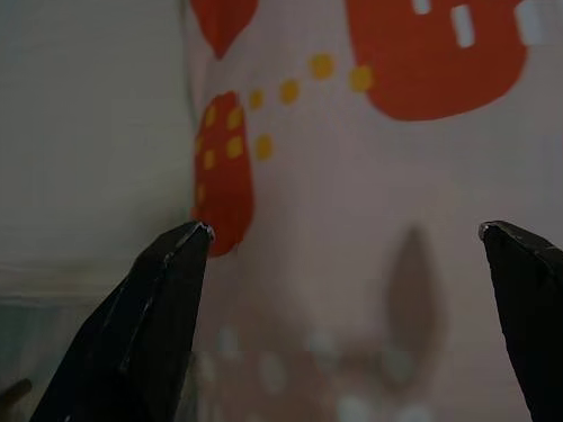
Prompt: For this photo, is pixel (171, 162) or pixel (295, 248) closer to the camera?
Response: pixel (295, 248)

Prompt: Is pixel (43, 145) nearer to the point the photo was taken from than pixel (416, 66)? Write 1 for yes and 0 for no.
Response: 0

Prompt: Please report the distance between the lens and pixel (243, 364). Answer in centimetres. A rough figure will do.
Response: 18

